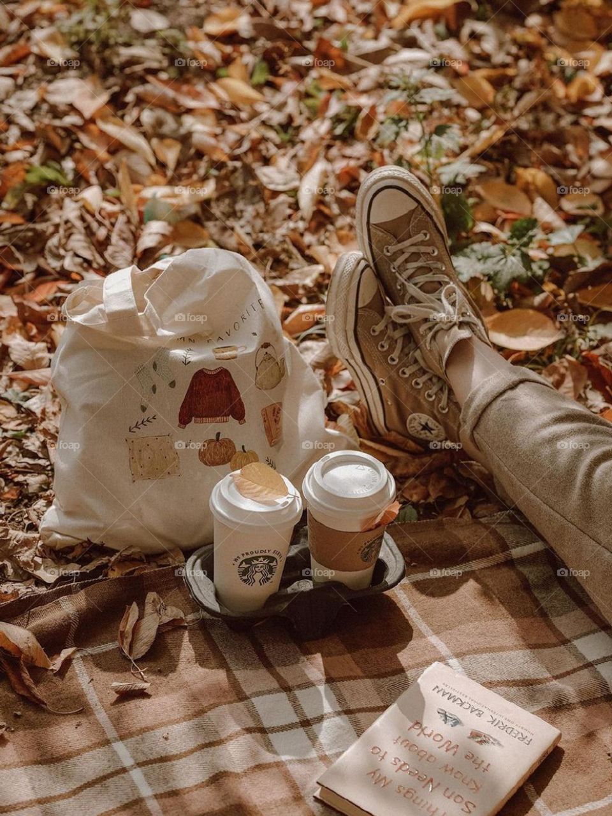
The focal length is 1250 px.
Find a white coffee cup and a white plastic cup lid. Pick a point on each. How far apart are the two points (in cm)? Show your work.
White coffee cup: at (250, 544), depth: about 115.8 cm
White plastic cup lid: at (253, 509), depth: about 114.4 cm
Difference across the image: about 3.4 cm
Depth difference = 115.8 - 114.4 = 1.4 cm
Distance = sqrt(difference across the image^2 + depth difference^2) = sqrt(3.4^2 + 1.4^2) = 3.7 cm
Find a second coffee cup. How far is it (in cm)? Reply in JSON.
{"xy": [346, 516], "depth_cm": 115.8}
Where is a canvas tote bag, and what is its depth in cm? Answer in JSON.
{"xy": [173, 401], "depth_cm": 128.4}
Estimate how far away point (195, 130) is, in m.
1.898
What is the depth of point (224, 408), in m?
1.303
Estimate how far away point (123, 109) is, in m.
1.924
